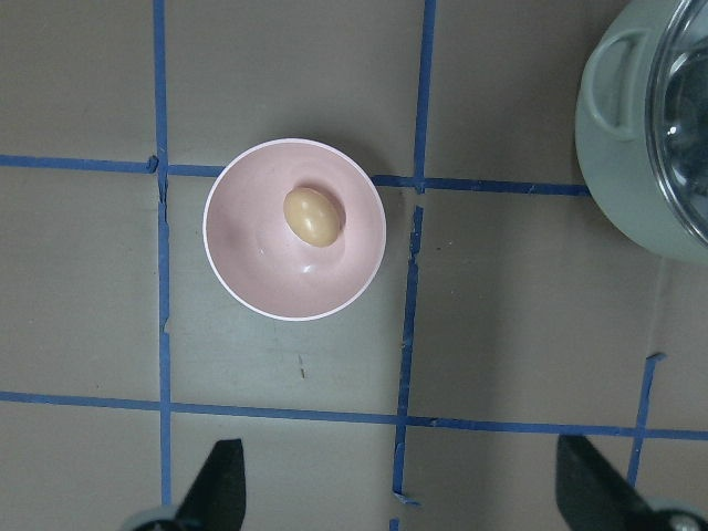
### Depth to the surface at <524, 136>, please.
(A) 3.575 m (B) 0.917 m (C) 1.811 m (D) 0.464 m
(D) 0.464 m

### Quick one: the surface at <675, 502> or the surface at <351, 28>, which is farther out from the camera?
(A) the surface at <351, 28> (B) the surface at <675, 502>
(B) the surface at <675, 502>

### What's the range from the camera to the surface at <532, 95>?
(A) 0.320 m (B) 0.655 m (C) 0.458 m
(C) 0.458 m

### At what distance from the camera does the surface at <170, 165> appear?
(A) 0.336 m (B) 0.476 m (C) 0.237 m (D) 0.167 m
(B) 0.476 m

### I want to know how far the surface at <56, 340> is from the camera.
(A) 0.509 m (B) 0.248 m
(A) 0.509 m

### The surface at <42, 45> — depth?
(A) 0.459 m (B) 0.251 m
(A) 0.459 m

